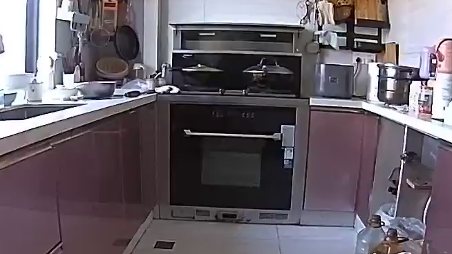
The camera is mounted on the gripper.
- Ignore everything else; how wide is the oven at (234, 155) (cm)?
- The oven at (234, 155): about 89.1 centimetres.
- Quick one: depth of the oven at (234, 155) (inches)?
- 102.3 inches, roughly.
